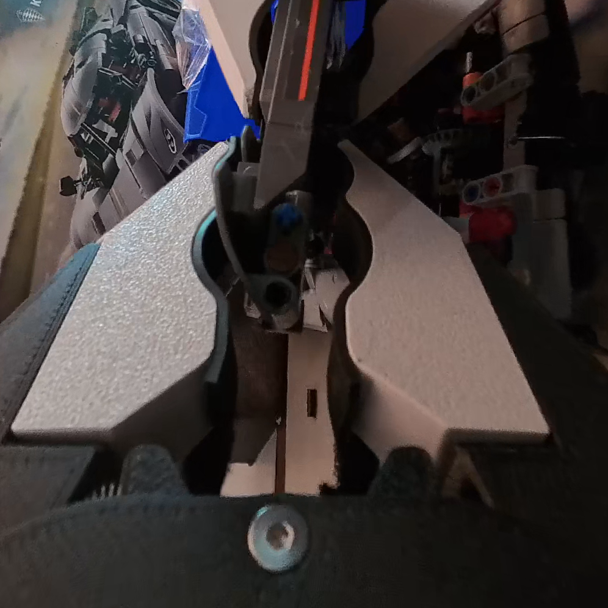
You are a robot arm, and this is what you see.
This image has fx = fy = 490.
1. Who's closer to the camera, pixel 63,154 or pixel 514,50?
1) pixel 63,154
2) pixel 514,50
2)
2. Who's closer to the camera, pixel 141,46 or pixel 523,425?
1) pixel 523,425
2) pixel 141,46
1)
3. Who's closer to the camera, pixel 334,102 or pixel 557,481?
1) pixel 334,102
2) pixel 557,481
2)
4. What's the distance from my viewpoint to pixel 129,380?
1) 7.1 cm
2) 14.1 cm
1)
